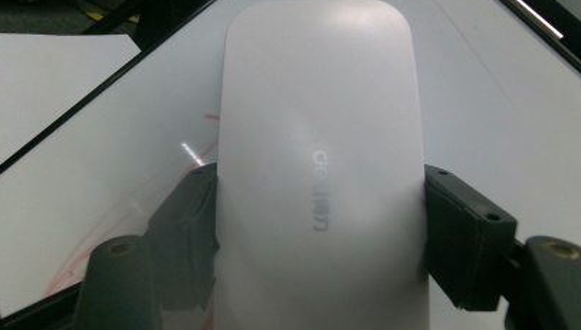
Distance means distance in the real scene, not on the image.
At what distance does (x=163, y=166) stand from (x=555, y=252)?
0.391ft

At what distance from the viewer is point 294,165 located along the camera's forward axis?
89mm

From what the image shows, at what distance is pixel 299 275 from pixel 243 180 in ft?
0.099

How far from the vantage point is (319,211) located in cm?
8.6

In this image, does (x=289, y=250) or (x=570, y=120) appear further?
(x=570, y=120)

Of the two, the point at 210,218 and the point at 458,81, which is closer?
the point at 210,218

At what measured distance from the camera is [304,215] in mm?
86

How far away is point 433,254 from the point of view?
8.4 cm

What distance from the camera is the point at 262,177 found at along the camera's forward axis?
8.8 centimetres

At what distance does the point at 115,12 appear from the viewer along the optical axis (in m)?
1.151

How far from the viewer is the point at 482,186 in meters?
0.124

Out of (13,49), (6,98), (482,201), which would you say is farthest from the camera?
(13,49)

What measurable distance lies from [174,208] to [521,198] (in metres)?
0.128

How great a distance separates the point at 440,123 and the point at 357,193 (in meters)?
0.062

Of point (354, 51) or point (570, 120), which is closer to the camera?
point (354, 51)

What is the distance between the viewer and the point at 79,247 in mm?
119

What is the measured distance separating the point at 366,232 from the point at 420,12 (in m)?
0.098

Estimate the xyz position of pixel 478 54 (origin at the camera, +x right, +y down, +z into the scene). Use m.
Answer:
(0.076, -0.045, 0.126)

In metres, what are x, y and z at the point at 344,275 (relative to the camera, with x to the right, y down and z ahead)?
(0.014, 0.030, 0.084)

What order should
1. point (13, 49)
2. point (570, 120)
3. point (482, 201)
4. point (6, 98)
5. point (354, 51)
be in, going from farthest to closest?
1. point (13, 49)
2. point (6, 98)
3. point (570, 120)
4. point (354, 51)
5. point (482, 201)

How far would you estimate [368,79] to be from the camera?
94mm

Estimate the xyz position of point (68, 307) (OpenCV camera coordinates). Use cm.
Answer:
(-4.3, 2.8, 6.0)

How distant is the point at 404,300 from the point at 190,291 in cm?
5.6
